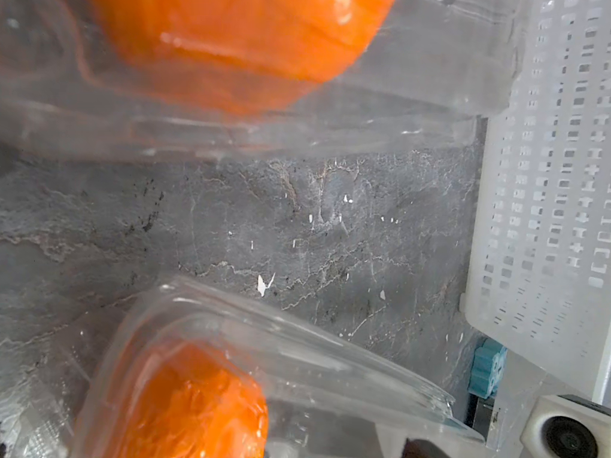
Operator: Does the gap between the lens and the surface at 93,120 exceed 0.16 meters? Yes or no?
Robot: No
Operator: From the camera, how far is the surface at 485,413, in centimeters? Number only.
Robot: 51.6
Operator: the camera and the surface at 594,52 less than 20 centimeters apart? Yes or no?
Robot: No
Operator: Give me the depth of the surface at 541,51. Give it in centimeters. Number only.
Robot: 34.8
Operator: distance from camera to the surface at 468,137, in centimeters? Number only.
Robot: 36.4
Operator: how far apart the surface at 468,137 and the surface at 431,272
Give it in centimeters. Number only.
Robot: 10.6
